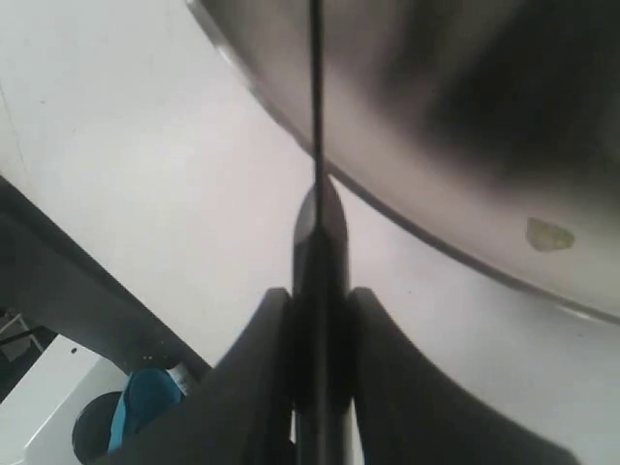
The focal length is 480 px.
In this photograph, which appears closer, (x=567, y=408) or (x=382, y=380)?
(x=382, y=380)

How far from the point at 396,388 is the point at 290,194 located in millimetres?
77

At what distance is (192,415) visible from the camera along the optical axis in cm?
7.0

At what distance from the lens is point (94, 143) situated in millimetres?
169

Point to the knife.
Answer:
[318, 218]

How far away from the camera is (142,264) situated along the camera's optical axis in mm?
192

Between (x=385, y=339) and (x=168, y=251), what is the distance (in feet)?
0.37

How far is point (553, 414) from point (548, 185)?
0.244 feet

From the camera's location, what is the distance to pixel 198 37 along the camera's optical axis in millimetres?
130

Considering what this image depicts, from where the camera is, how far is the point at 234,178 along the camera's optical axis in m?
0.15

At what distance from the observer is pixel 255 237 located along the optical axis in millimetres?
157

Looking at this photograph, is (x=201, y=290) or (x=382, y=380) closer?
(x=382, y=380)

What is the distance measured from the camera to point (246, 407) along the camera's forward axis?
7.2 cm

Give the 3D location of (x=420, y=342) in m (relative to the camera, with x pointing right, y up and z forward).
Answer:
(0.034, -0.040, 0.147)

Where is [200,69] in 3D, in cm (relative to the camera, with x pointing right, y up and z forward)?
(-3.1, 4.0, 13.5)

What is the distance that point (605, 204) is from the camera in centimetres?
10.0

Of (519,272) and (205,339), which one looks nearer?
(519,272)

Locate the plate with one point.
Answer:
[425,155]

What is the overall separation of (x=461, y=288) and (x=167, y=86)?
103 millimetres
